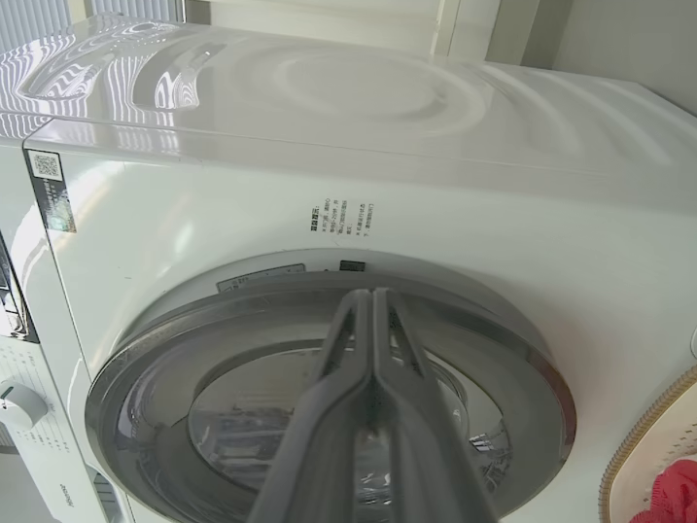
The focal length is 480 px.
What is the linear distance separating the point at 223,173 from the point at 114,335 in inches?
8.59

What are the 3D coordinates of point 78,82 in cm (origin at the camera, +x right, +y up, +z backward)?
(-26.8, 17.8, -45.4)

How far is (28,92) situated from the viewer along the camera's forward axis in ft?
1.390

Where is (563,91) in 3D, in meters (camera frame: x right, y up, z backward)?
(0.286, 0.226, -0.605)

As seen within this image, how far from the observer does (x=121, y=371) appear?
41.5 centimetres

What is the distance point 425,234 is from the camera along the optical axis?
0.388 m

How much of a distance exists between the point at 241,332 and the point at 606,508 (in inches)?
18.75

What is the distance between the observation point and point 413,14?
1.134 meters

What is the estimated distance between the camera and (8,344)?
1.606 ft

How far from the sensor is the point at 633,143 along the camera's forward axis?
47.0cm

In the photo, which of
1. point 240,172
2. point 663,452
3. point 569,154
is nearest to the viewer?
point 240,172

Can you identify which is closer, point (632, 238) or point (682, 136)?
point (632, 238)

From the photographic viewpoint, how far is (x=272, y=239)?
39.5 cm

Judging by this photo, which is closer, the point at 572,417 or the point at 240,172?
the point at 240,172

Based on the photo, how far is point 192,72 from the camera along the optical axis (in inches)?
19.92

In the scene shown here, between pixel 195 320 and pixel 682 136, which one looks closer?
pixel 195 320

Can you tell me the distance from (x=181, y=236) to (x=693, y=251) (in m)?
0.436

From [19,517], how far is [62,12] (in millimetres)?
1852

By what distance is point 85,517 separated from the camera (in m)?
0.693

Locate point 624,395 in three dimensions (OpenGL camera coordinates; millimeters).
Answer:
(295, -142, -507)

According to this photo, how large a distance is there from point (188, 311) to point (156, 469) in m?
0.260

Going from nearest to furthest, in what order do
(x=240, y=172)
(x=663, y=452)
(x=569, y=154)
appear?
(x=240, y=172) → (x=569, y=154) → (x=663, y=452)

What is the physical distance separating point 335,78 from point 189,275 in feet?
0.941
